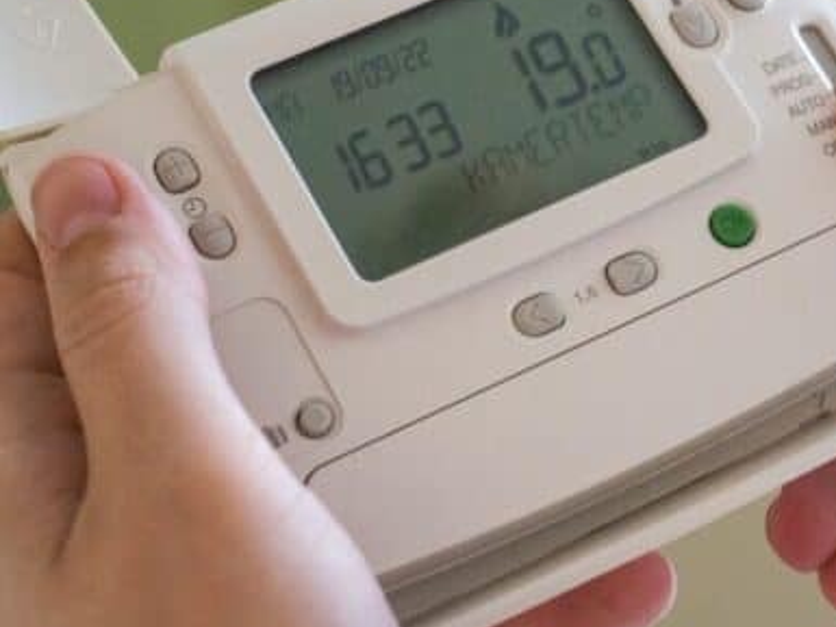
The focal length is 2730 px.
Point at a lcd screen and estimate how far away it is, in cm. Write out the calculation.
Pixel: (478, 109)
Edges: (296, 165), (656, 48)
Size in the image = sqrt((656 - 296)**2 + (165 - 48)**2) = 379 px
True size ~ 6.1 cm
Distance = focal length * true size / size in the image = 2730 * 6.1 / 379 = 43.9 cm
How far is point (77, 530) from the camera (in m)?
0.41
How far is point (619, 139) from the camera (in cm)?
44.1
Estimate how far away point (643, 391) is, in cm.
42.2
